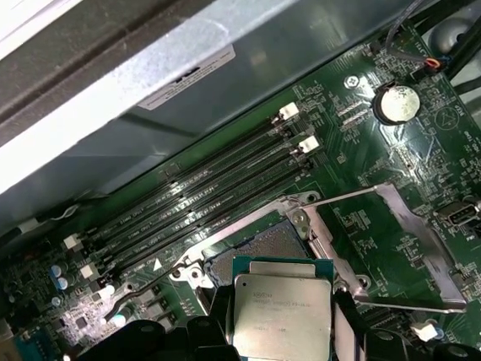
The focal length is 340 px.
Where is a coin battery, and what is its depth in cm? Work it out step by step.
Position in the image: (397, 102)
Edge pixels: (390, 88), (403, 122)
Apparent span = √((403 - 390)² + (122 - 88)²) = 36 px
Actual span ≈ 2.0 cm
Depth = focal length · actual span / apparent span = 340 · 2.0 / 36 = 18.9 cm
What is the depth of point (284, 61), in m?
0.14
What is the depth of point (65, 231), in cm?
21.8
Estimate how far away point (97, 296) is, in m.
0.22
